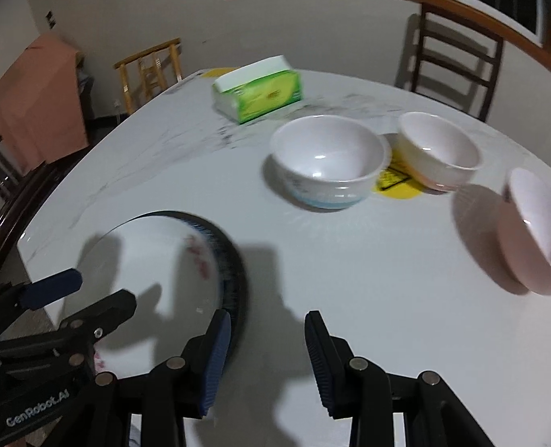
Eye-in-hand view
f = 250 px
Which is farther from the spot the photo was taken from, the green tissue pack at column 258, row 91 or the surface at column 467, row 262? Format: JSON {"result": "green tissue pack at column 258, row 91"}
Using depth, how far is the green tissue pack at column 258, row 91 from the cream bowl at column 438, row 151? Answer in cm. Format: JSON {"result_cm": 28.2}
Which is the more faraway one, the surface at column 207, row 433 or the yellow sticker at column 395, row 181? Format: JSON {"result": "yellow sticker at column 395, row 181"}
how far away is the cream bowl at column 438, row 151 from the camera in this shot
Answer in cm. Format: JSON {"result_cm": 28.2}
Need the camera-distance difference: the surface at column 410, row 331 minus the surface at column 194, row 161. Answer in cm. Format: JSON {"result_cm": -16.4}
